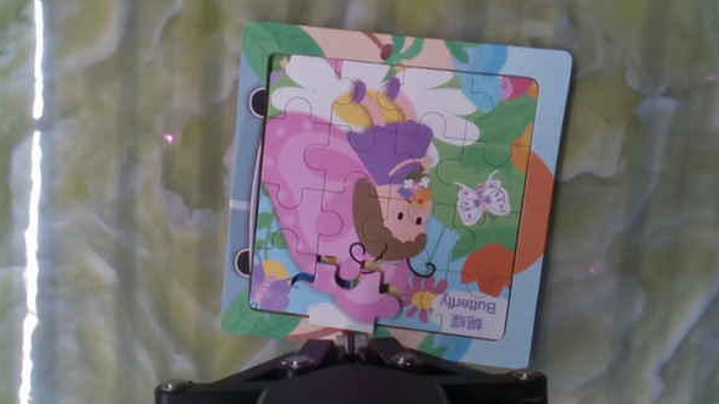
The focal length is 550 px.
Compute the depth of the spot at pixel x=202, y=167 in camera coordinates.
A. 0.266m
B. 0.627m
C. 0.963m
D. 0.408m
A
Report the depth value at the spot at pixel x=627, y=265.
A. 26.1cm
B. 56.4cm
A
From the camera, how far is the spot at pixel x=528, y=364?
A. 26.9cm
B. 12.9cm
A
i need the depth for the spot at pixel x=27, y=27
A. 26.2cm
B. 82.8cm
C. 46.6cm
A
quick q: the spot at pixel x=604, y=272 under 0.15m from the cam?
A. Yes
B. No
B
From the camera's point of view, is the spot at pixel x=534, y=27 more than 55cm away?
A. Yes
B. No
B
